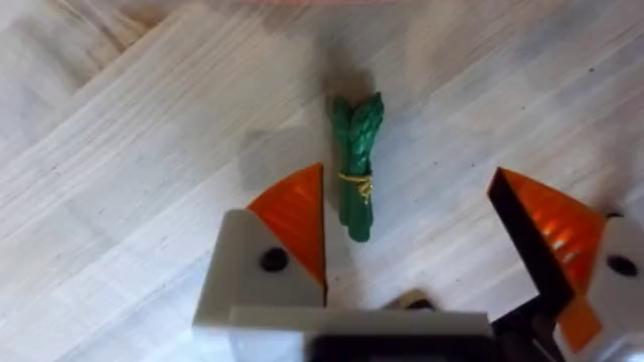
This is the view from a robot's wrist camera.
In three-dimensional space, how far apart are the desk near <121, 181> and the spot at <528, 99>, in cm? Roughly is fine. Just the number.
=> 29
What's the z-distance of the desk near <121, 181> from the camera, in cm? Roughly is fine. Just the number.
=> 25
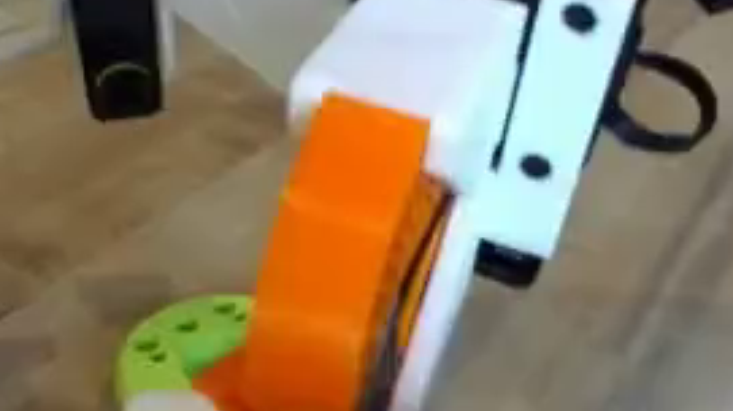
In three-dimensional space, how far apart are the spot at <696, 352> and the spot at <185, 112>, in cm? Roughly is fine. Just the number.
=> 32
What's the z-distance of the spot at <150, 187> from the camera, in cm? Roughly is fine. Just the number.
=> 51
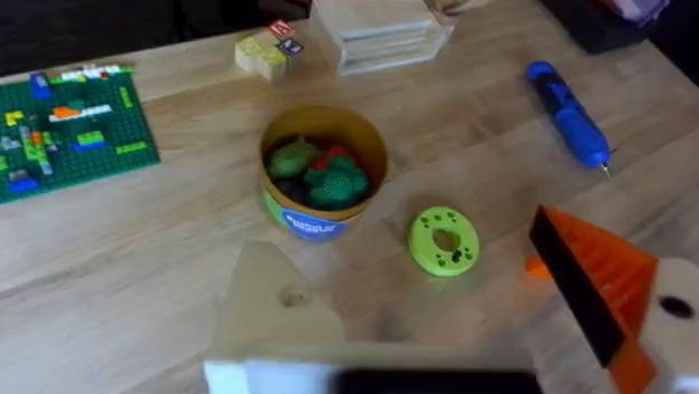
In three-dimensional space, how far apart are the spot at <85, 372> and the bucket near <328, 112>, in cm? Roughly is fine. Just the number.
=> 35
What's the z-distance of the bucket near <328, 112> from the camera, in cm? Roughly is fine. Just the number.
=> 46
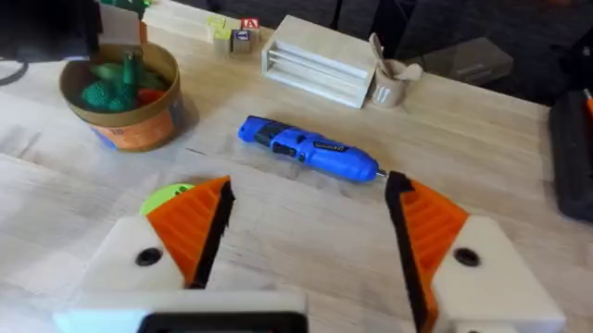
In three-dimensional space, how far apart are the spot at <500, 109> and the pale slatted wooden block near <321, 60>, in cm? Roughly is fine. Just the number.
=> 34
What's the z-distance of the pale slatted wooden block near <321, 60> from the camera, in cm? Roughly is fine. Just the number.
=> 56
